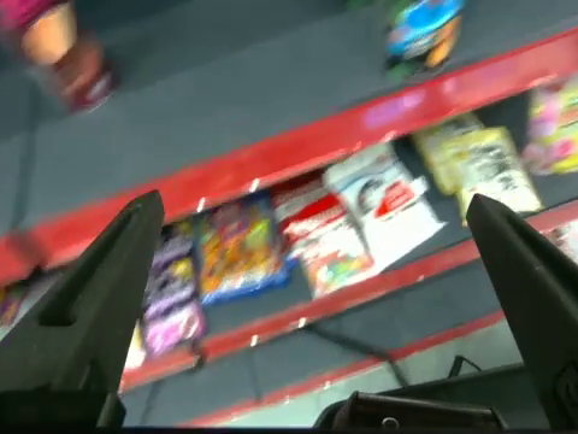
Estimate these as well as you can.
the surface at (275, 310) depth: 70.0cm
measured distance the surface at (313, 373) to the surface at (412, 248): 49.2cm
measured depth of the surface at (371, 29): 41.0cm
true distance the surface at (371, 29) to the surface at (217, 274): 48.3cm
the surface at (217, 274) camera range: 72.2cm
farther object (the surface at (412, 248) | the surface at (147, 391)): The surface at (147, 391)
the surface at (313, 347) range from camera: 104.4cm
